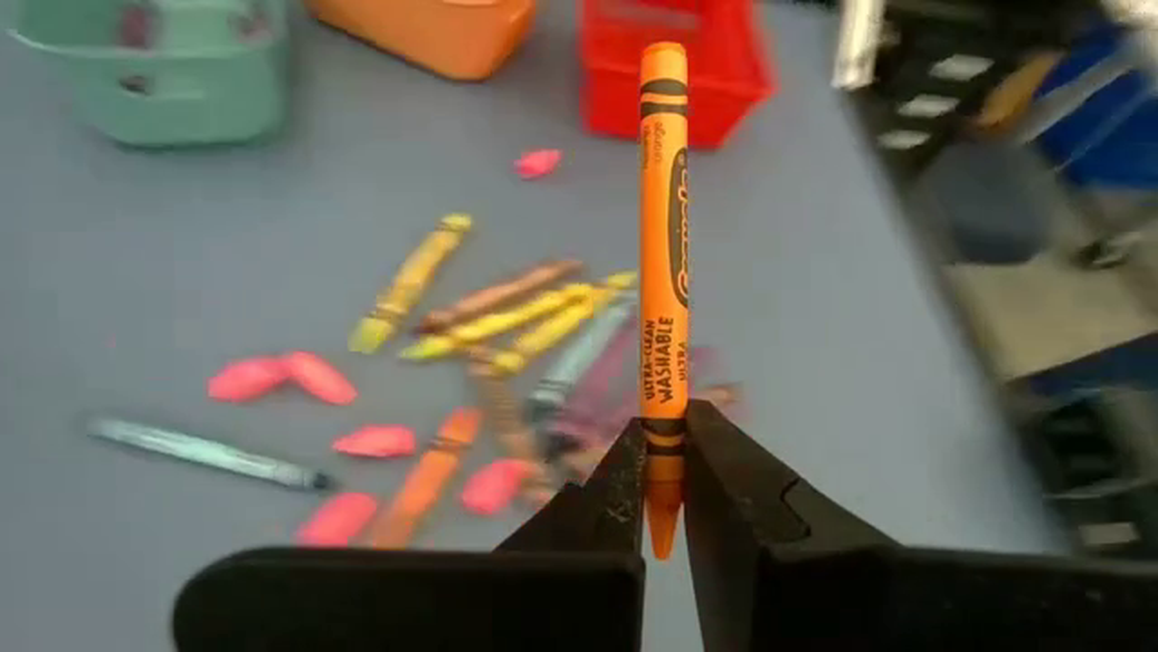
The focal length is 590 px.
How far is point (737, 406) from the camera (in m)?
0.276
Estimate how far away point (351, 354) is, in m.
0.257
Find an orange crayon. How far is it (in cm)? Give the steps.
Pixel: (661, 272)
Endpoints: (663, 42), (667, 556)
Size in pixels = sqrt((667 - 663)^2 + (556 - 42)^2) = 514 px
True size: about 8.4 cm
Distance = focal length * true size / size in pixels = 590 * 8.4 / 514 = 9.6 cm
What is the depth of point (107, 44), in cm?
32.0
